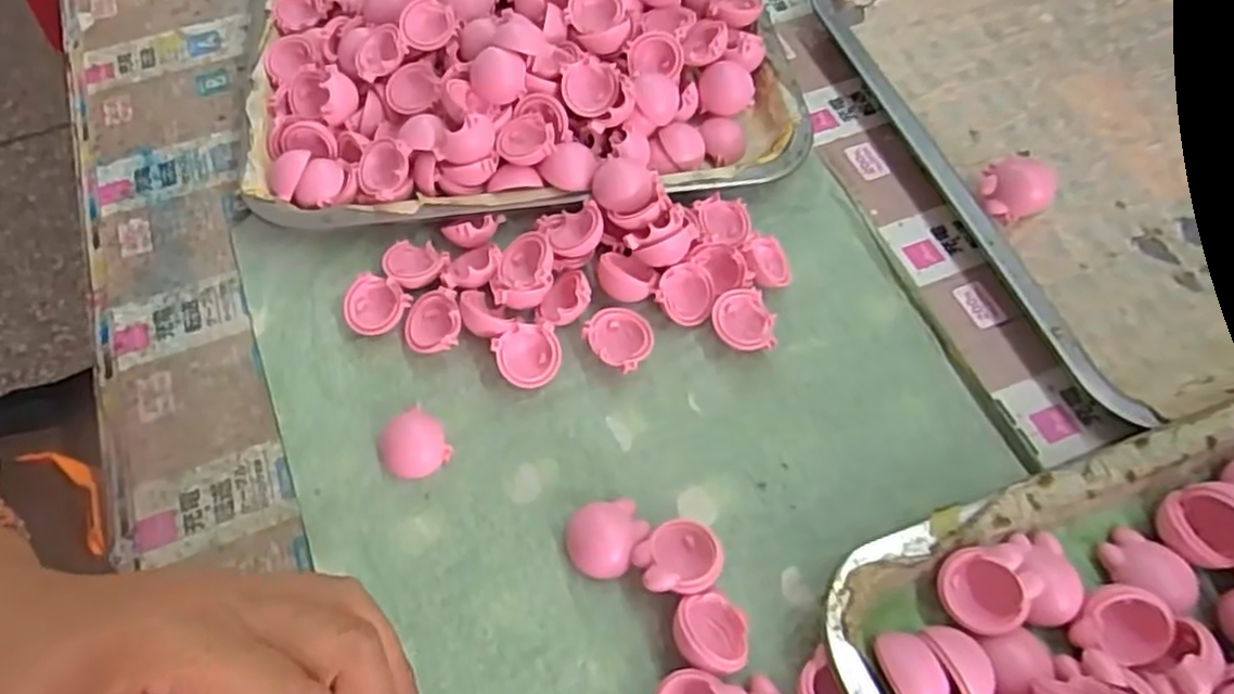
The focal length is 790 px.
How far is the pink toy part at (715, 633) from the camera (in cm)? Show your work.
Edges: (715, 590), (716, 675)
Physical span ≈ 3.2 cm
Span in the image = √((716 − 715)² + (675 − 590)²) = 85 px
Depth = focal length × physical span ÷ span in the image = 790 × 3.2 ÷ 85 = 29.7 cm
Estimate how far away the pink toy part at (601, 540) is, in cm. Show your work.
Edges: (564, 530), (649, 530)
Physical span ≈ 3.5 cm
Span in the image = 649 − 564 = 85 px
Depth = focal length × physical span ÷ span in the image = 790 × 3.5 ÷ 85 = 32.5 cm
